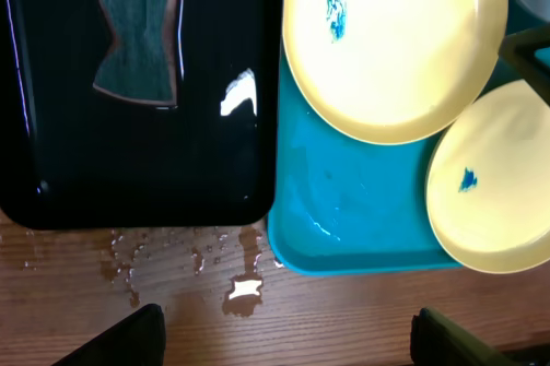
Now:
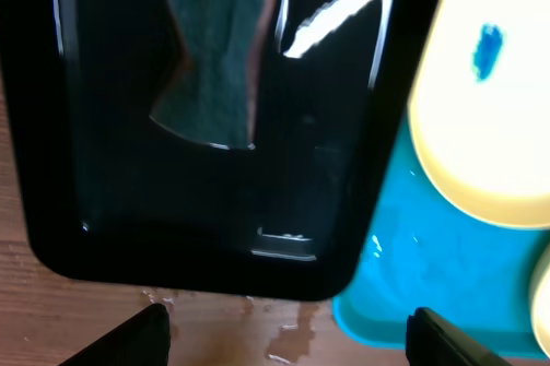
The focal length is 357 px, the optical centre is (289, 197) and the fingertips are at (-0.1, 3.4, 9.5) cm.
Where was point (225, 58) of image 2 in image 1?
[145, 32]
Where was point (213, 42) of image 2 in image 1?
[134, 18]
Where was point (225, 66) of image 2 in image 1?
[145, 37]
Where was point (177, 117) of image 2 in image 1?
[114, 81]
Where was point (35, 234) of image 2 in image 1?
[2, 192]
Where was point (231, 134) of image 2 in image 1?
[158, 90]
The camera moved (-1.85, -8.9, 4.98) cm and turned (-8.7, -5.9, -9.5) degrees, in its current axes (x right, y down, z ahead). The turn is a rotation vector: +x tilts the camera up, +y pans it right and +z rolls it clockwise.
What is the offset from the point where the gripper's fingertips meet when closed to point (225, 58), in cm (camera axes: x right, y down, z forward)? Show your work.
In image 1: (145, 32)
Lens distortion: small
Corrected for the turn = (145, 32) rotated by (8.7, 5.9, 9.5) degrees = (210, -53)
Parallax in y = -53 - 58 = -111 px
Pixels from centre = -53 - 197 = -250 px
Depth = (focal length * move down - pixels from centre * move ahead) / parallax = (357 * (-8.9) - (-250) * 4.98) / (-111) = (-3177.3 - (-1245)) / (-111) = -1932.3 / (-111) = 17.4 cm
Right of the camera = (x - centre x) * depth / focal length = (225 - 289) * 17.4 / 357 = -3.1 cm
Down from the camera = (y - centre y) * depth / focal length = (58 - 197) * 17.4 / 357 = -6.8 cm
Offset = (right, down, depth) - fingertips = (-3.1, -6.8, 17.4) - (-0.1, 3.4, 9.5) = (-3.0, -10.2, 7.9) cm
Is that point where the fingertips would close? no
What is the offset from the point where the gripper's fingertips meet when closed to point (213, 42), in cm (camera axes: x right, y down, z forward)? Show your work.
In image 1: (134, 18)
Lens distortion: small
Corrected for the turn = (134, 18) rotated by (8.7, 5.9, 9.5) degrees = (201, -70)
Parallax in y = -70 - 42 = -112 px
Pixels from centre = -70 - 197 = -267 px
Depth = (focal length * move down - pixels from centre * move ahead) / parallax = (357 * (-8.9) - (-267) * 4.98) / (-112) = (-3177.3 - (-1329.66)) / (-112) = -1847.64 / (-112) = 16.5 cm
Right of the camera ~ -3.6 cm
Down from the camera ~ -7.3 cm
Offset = (right, down, depth) - fingertips = (-3.6, -7.3, 16.5) - (-0.1, 3.4, 9.5) = (-3.5, -10.7, 7.0) cm
Is that point where the fingertips would close? no
